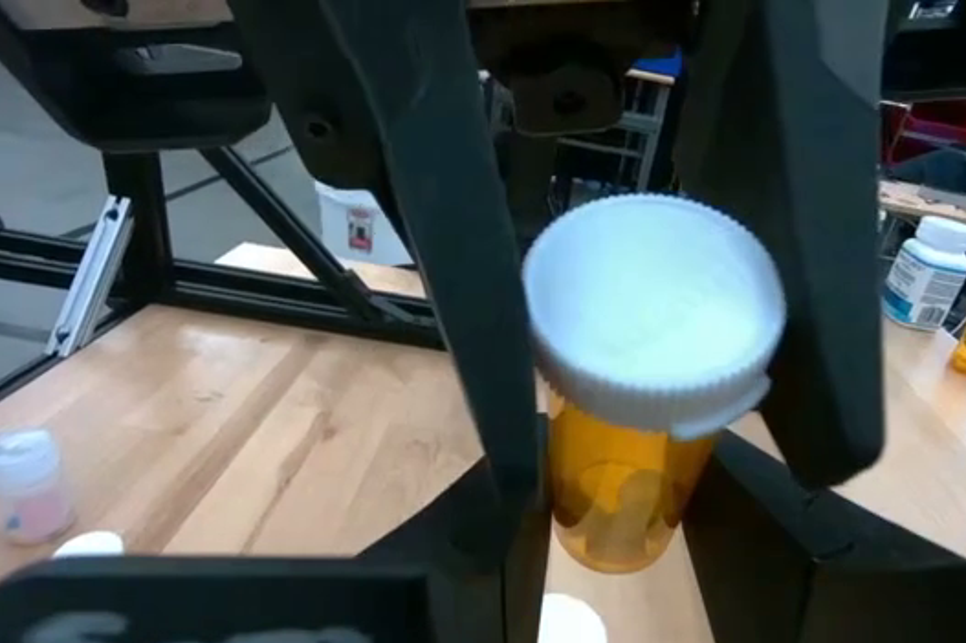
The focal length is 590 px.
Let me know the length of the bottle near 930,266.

around 86 millimetres

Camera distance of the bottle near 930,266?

around 451 millimetres

